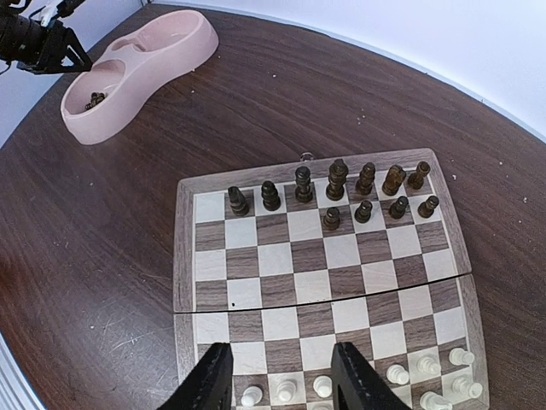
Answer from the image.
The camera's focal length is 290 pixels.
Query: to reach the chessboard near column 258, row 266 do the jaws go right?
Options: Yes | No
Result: No
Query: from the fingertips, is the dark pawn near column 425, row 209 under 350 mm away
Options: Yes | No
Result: Yes
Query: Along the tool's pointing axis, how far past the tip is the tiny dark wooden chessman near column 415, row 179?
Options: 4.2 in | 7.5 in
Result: 7.5 in
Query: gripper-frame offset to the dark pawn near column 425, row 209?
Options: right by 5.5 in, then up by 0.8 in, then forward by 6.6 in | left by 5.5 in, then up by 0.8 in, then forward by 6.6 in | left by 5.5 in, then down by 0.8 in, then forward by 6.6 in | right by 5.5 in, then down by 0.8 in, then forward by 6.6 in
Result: right by 5.5 in, then down by 0.8 in, then forward by 6.6 in
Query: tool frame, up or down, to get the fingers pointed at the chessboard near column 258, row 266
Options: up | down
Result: down
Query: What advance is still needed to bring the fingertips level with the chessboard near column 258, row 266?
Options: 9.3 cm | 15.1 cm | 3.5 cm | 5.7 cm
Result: 15.1 cm
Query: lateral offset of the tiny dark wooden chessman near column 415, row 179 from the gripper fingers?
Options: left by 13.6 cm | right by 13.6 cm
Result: right by 13.6 cm
